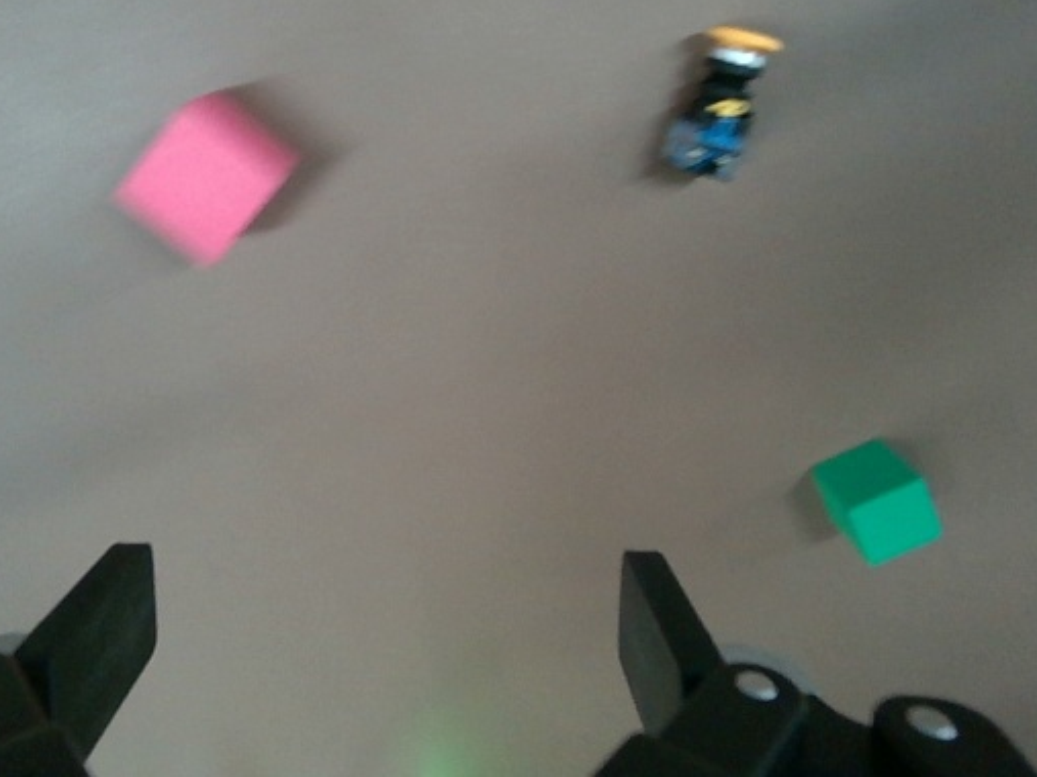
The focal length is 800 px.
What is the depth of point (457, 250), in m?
0.474
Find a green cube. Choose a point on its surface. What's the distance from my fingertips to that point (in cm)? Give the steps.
Where the fingertips would meet: at (388, 594), depth ≈ 16.4 cm
Green cube: at (874, 495), depth ≈ 48.5 cm
Forward = object depth - fingertip depth = 48.5 - 16.4 = 32.1 cm
Right of the fingertips ≈ 27.9 cm
Down from the fingertips ≈ 6.2 cm
Total distance = √(forward² + right² + down²) = √(32.1² + 27.9² + 6.2²) = 43.0 cm
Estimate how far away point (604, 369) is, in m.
0.504
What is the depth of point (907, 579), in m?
0.568
